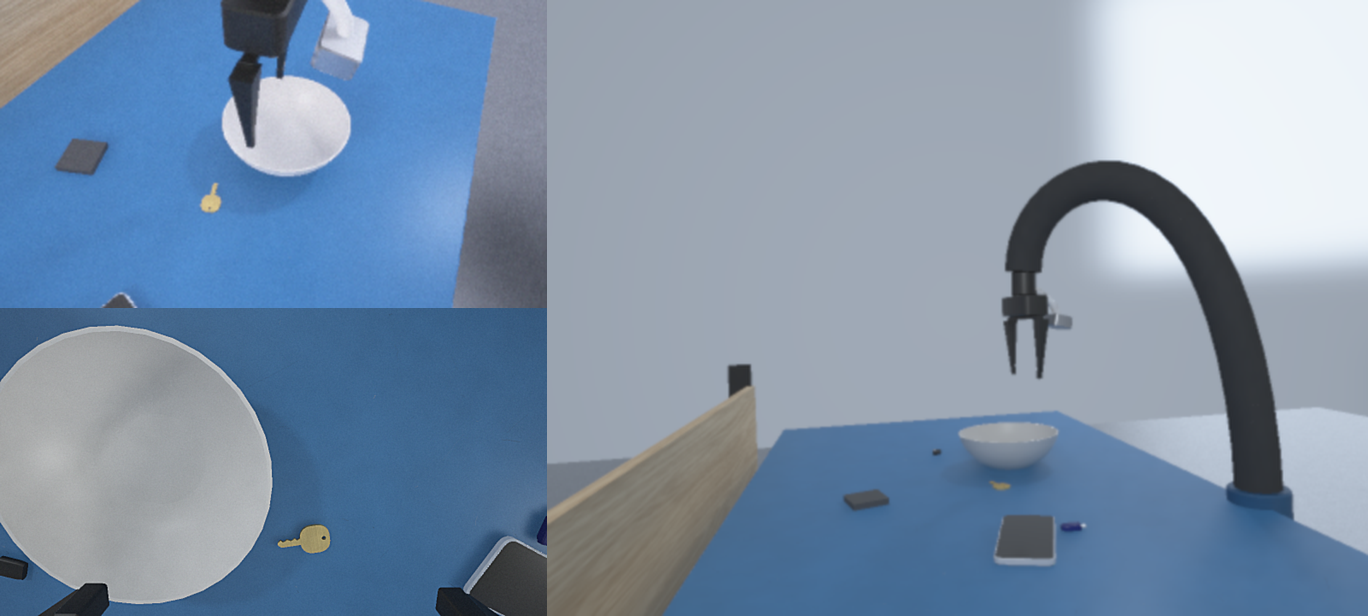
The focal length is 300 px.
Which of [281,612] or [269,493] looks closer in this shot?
[269,493]

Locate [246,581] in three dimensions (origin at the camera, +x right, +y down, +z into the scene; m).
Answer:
(-0.026, 0.118, 0.299)

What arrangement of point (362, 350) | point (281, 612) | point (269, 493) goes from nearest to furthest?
point (269, 493)
point (362, 350)
point (281, 612)

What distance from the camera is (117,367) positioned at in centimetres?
22.4

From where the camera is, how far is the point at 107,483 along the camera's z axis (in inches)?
10.50

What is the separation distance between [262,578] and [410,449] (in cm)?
18.4

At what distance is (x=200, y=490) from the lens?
0.271 metres

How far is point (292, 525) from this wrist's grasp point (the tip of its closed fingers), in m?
0.191

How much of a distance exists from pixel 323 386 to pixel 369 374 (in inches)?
1.53

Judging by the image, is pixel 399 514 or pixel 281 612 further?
pixel 281 612

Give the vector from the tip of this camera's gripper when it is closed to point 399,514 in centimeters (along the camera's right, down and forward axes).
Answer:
(11.8, 0.7, 18.9)

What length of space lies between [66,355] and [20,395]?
43 mm

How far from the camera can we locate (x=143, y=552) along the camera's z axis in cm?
26.1

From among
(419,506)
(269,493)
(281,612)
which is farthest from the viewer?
(281,612)

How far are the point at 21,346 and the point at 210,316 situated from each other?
155mm

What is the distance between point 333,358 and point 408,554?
19.7 cm

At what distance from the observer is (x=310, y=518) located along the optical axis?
28.4 cm

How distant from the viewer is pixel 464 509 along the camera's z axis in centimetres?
28.4

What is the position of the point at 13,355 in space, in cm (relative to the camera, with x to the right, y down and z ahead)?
(-21.1, -8.6, 24.7)

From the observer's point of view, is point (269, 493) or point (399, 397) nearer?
point (269, 493)

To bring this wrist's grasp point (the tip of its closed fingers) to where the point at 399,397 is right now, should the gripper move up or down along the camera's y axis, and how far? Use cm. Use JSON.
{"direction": "up", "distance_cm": 9.7}

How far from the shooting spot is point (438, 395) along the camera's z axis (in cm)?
25.9

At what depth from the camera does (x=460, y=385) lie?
258mm

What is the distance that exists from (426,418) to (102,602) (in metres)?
0.265

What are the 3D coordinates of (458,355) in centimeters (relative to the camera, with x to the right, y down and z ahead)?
(15.3, -8.8, 25.2)

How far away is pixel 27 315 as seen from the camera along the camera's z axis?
0.240m
